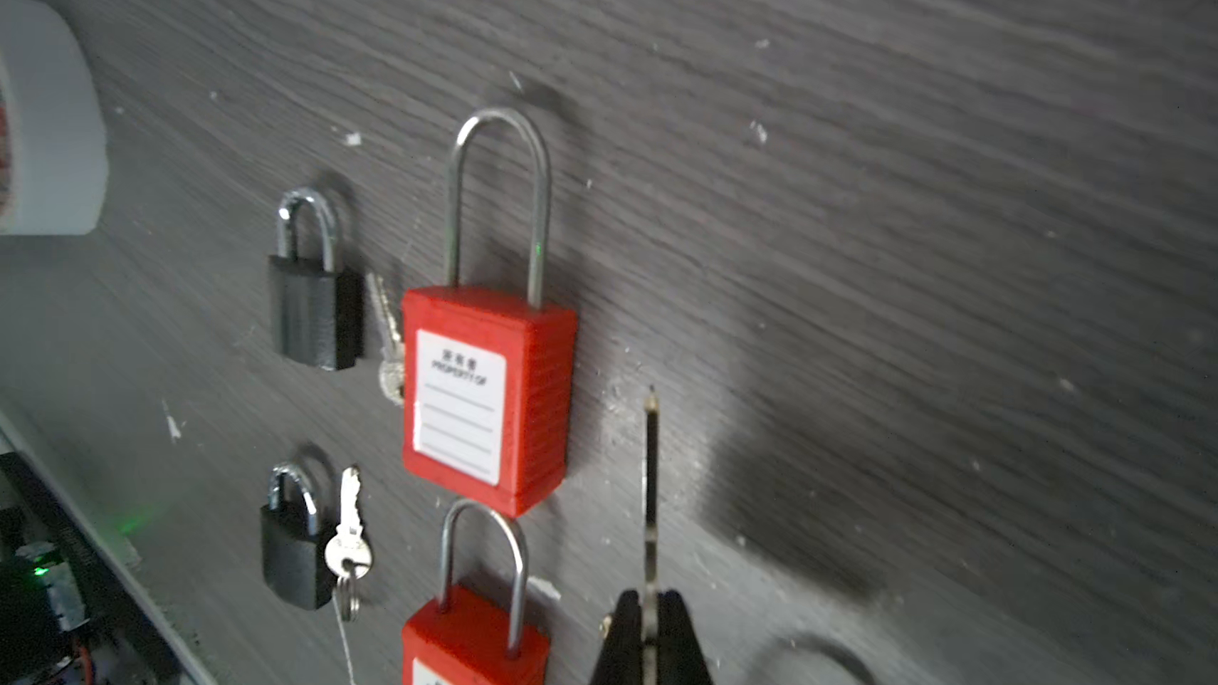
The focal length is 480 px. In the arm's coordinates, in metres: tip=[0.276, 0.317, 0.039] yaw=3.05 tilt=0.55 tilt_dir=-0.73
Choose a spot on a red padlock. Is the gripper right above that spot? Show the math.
Red padlock: at (485, 396)
Where the gripper would land: (694, 544)
Error right in the image ≈ -0.045 m
Error up in the image ≈ 0.035 m
Image right, in the arm's axes = (cos(yaw), sin(yaw)) = (cos(3.05), sin(3.05)) = (-0.996, 0.091)
Image up, in the arm's axes = (-sin(yaw), cos(yaw)) = (-0.091, -0.996)
Move = error right * image right + error up * image up = -0.045 * (-0.996, 0.091) + 0.035 * (-0.091, -0.996) = (0.042, -0.039) m
Target = tip + move = (0.276, 0.317) + (0.042, -0.039) = (0.318, 0.278) m
Length of the move = sqrt(0.042^2 + (-0.039)^2) = 0.057 m
Lined up (within 0.02 m)? 0.057 >= 0.02, so no
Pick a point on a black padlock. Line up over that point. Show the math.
Black padlock: at (315, 316)
Where the gripper would land: (694, 544)
Error right in the image ≈ -0.118 m
Error up in the image ≈ 0.048 m
Image right, in the arm's axes = (cos(yaw), sin(yaw)) = (cos(3.05), sin(3.05)) = (-0.996, 0.091)
Image up, in the arm's axes = (-sin(yaw), cos(yaw)) = (-0.091, -0.996)
Move = error right * image right + error up * image up = -0.118 * (-0.996, 0.091) + 0.048 * (-0.091, -0.996) = (0.113, -0.059) m
Target = tip + move = (0.276, 0.317) + (0.113, -0.059) = (0.389, 0.258) m
Length of the move = sqrt(0.113^2 + (-0.059)^2) = 0.127 m
Lined up already (within 0.02 m)? 0.127 >= 0.02, so no
